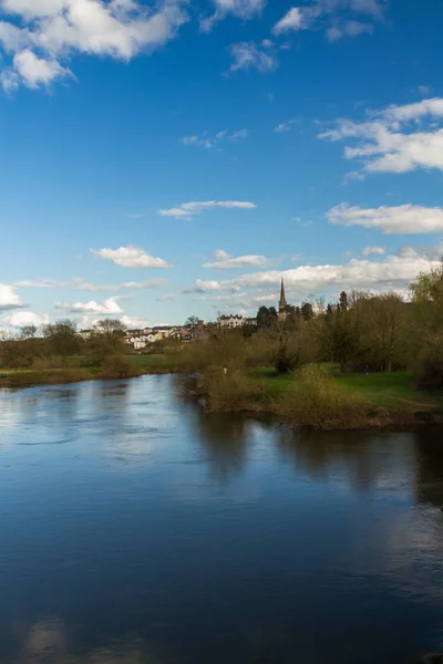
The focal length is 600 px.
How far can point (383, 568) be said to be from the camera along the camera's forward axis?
13266 mm

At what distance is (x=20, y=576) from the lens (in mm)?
13500

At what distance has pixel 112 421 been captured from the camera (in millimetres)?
36625

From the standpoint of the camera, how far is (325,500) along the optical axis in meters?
18.9

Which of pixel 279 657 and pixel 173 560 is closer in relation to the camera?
pixel 279 657

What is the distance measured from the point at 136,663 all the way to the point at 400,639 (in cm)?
452

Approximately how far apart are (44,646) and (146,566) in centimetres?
375

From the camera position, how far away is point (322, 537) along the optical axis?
1549 centimetres

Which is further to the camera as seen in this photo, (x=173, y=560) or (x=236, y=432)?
(x=236, y=432)

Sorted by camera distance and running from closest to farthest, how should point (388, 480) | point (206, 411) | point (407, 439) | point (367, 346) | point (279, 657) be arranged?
point (279, 657)
point (388, 480)
point (407, 439)
point (206, 411)
point (367, 346)

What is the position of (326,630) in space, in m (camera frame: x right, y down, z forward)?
(1.87, 5.34, 10.82)

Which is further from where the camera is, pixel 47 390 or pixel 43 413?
pixel 47 390

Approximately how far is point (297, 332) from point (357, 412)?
22746 mm

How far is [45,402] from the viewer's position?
47656 millimetres

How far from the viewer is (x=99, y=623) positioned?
36.9ft

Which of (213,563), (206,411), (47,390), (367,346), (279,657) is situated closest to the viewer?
(279,657)

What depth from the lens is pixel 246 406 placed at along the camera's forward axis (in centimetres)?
3978

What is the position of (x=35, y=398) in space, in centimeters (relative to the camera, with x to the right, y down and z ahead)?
(-1552, 561, 5059)

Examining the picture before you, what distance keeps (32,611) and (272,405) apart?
26.9 meters

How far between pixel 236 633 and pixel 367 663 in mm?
2337

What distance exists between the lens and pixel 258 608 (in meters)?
11.7

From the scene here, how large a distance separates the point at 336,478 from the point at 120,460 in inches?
353

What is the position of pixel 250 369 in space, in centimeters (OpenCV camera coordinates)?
(257, 324, 5288)
